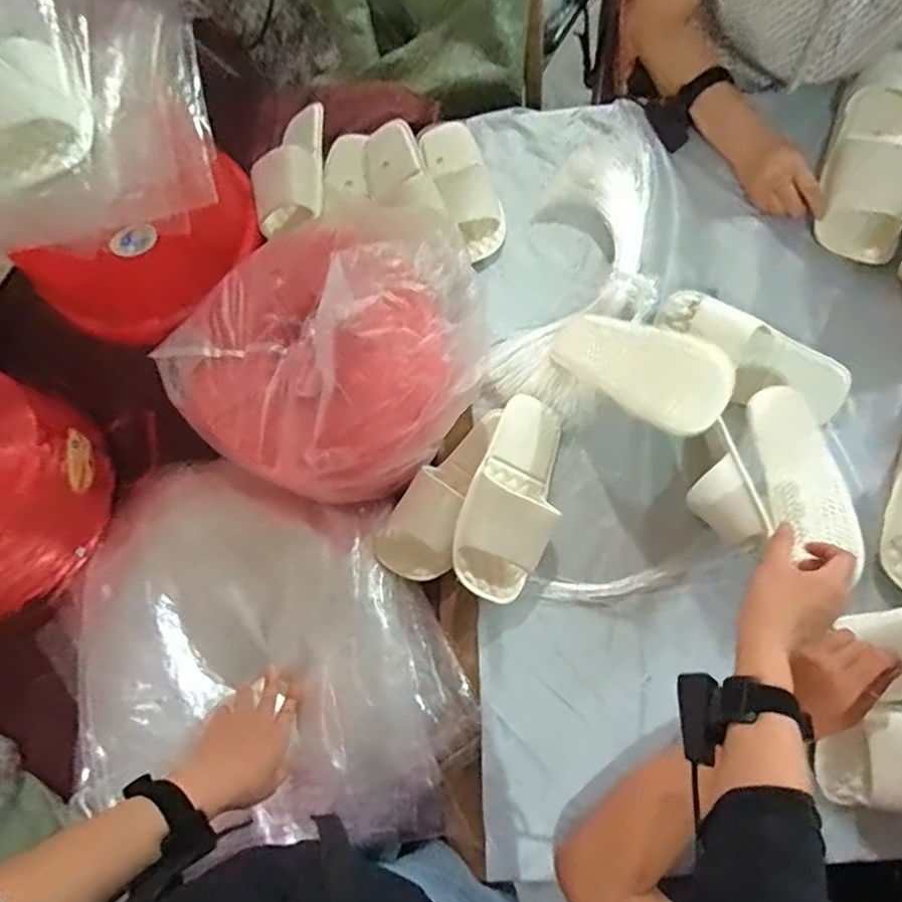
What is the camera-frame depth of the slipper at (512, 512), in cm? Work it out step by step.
Opposite edges: (552, 411), (473, 594)
Real size across the view: about 22.5 cm
Size in the image = sqrt((552 - 473)^2 + (594 - 411)^2) = 199 px
Focal length: about 580 px
Depth = focal length * real size / size in the image = 580 * 22.5 / 199 = 65.6 cm
